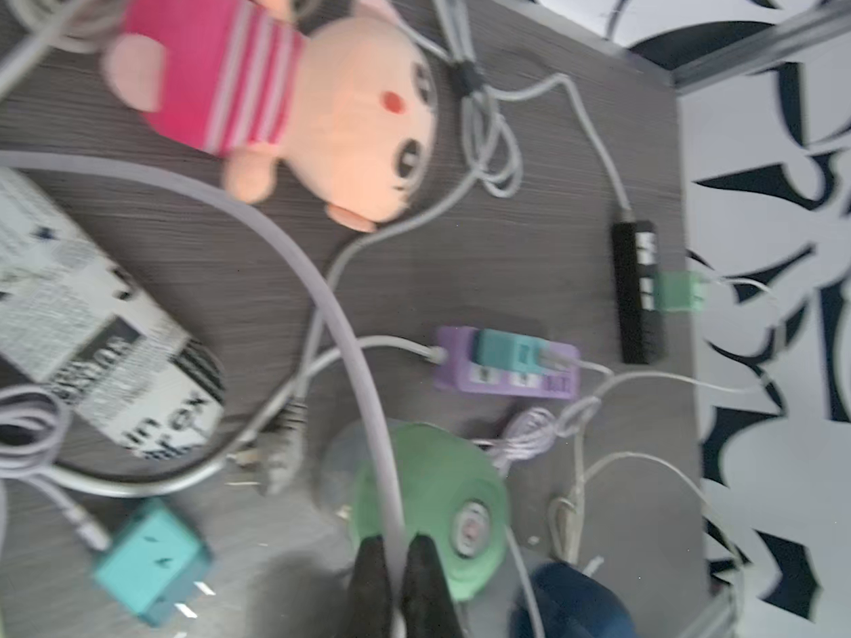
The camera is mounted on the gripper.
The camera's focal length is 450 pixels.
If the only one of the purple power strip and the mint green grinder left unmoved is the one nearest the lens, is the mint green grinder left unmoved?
yes
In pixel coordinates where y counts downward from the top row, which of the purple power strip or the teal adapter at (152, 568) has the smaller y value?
the purple power strip
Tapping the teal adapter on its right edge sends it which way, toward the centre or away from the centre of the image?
away from the centre
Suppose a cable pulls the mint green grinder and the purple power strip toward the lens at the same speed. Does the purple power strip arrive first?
no
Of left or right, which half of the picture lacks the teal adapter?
right
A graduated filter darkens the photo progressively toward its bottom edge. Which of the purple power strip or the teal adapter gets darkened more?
the teal adapter
